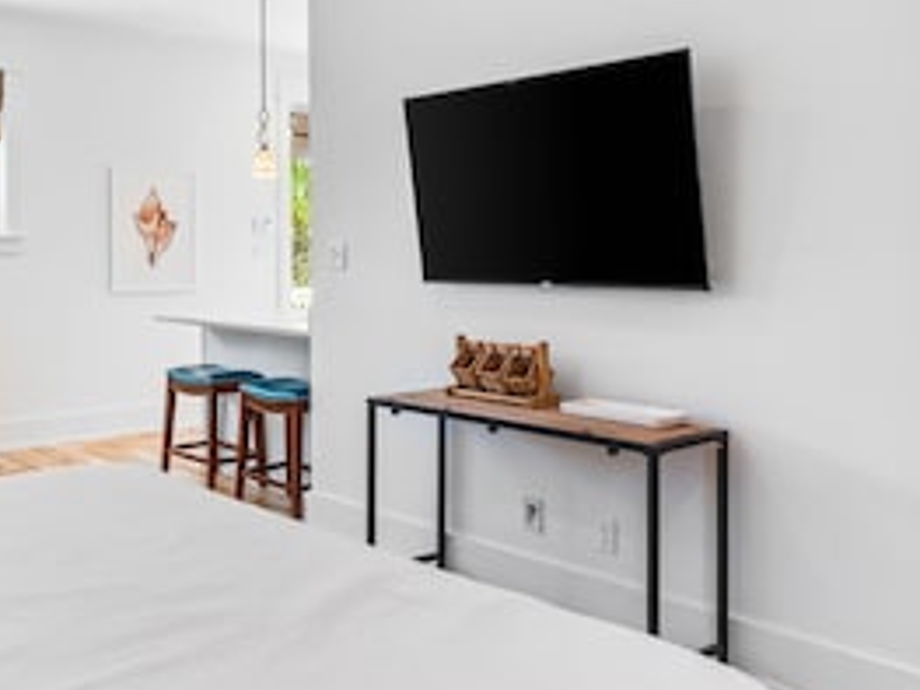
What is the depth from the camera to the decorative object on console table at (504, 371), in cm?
343.4
